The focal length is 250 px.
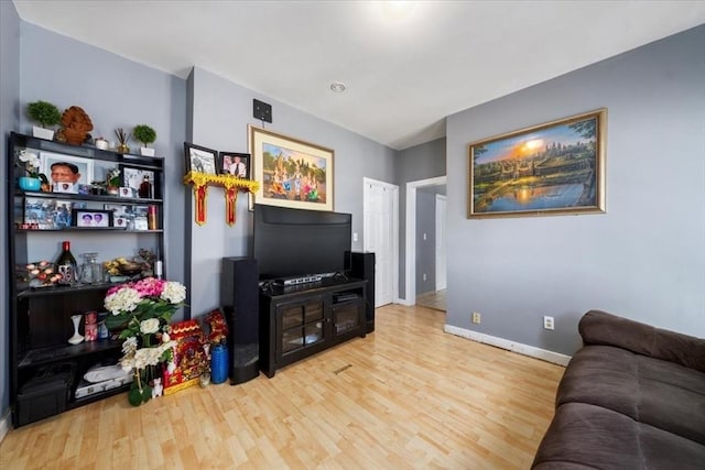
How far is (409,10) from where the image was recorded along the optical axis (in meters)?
1.67

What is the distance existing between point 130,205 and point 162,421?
1.67 m

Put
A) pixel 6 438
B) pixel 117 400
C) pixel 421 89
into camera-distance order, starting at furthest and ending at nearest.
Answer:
1. pixel 421 89
2. pixel 117 400
3. pixel 6 438

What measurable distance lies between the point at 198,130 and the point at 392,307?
356cm

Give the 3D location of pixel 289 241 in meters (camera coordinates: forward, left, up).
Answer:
(2.56, 0.64, -0.07)

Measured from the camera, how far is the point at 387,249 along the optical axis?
14.1 feet

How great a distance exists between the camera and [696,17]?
5.69 feet

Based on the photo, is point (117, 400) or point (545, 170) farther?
point (545, 170)

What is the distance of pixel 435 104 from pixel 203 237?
2839 millimetres

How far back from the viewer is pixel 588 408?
1105 mm

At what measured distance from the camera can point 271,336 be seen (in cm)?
214

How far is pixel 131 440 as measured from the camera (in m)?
1.47

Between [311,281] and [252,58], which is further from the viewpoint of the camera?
[311,281]

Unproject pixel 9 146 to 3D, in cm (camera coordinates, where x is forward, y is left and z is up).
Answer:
(157, 214, 55)

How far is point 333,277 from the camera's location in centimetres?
303

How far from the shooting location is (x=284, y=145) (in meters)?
2.88

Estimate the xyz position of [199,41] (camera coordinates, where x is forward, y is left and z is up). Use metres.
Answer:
(1.98, 1.20, 1.53)

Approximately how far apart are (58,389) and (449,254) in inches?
139

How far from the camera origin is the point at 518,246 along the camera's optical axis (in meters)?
2.63

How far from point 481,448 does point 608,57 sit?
3.14 metres

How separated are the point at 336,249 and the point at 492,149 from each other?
2.09 metres

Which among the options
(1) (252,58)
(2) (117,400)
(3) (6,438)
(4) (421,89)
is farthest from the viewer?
(4) (421,89)

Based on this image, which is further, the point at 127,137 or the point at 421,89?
the point at 421,89
